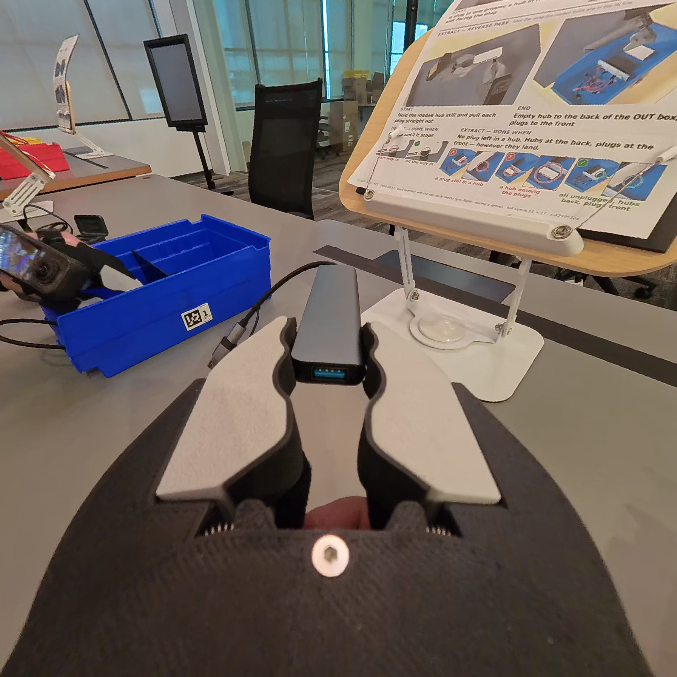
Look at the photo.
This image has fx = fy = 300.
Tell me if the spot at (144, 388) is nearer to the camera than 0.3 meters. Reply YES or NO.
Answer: NO.
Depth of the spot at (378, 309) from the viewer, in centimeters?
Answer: The camera is 48.2 centimeters from the spot at (378, 309).
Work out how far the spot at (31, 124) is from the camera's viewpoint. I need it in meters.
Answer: It's 3.370 meters away.
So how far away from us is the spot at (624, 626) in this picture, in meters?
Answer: It's about 0.046 meters away.
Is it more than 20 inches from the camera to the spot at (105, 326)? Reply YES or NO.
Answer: NO.
